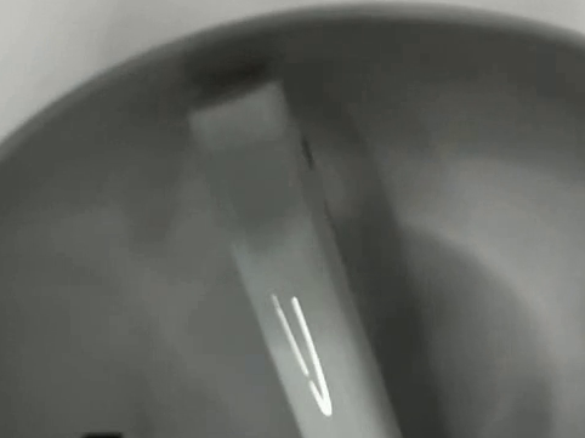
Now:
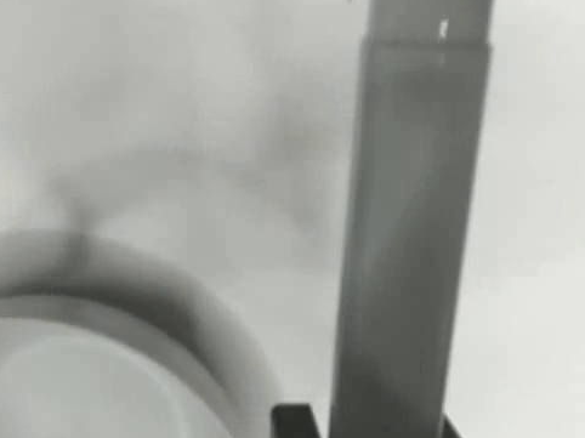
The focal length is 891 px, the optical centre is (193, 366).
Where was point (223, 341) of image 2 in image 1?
out of view
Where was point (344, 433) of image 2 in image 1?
moved
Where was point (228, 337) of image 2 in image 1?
out of view
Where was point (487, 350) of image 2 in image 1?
out of view
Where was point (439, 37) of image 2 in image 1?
moved
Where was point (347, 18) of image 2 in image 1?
out of view
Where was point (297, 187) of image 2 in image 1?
out of view
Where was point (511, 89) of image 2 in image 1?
out of view
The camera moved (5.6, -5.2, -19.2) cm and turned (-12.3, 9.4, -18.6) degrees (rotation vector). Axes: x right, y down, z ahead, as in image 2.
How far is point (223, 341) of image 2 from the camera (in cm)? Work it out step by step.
Match in image 1: out of view, so can't triangulate
Depth by eye ≈ 37.0 cm
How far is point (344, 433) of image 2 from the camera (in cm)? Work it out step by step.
Match in image 1: it moved, so can't triangulate
Depth by eye ≈ 14.0 cm
